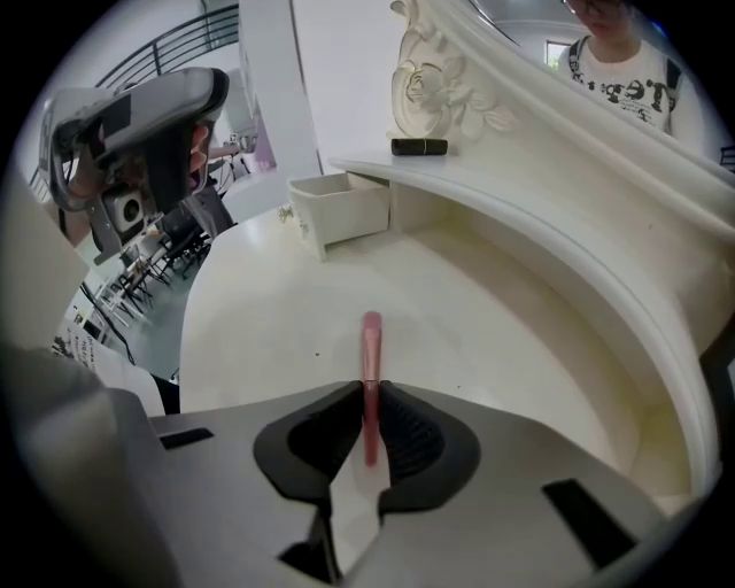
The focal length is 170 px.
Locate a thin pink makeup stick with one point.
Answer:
(370, 345)

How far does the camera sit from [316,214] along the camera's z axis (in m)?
0.169

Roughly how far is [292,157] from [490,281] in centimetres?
119.7

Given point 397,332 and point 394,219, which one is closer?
point 397,332

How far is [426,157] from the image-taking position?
0.173 meters

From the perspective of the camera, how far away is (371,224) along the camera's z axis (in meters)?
0.220

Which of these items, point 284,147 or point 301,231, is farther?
point 284,147

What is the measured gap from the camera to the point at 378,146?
38.8cm

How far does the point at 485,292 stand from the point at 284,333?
0.644 feet

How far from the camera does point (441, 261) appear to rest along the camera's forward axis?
189 mm

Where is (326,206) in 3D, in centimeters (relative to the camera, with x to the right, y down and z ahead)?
(-4.7, -9.6, 17.5)

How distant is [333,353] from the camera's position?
131 millimetres

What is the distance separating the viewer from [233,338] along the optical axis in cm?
14.5

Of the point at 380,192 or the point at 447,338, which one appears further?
the point at 380,192

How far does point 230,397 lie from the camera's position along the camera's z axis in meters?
0.107

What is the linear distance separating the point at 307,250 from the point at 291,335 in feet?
0.422

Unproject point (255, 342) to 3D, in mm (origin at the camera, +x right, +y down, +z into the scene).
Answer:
(-105, 45, 140)

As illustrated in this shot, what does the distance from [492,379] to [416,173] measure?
0.170 metres
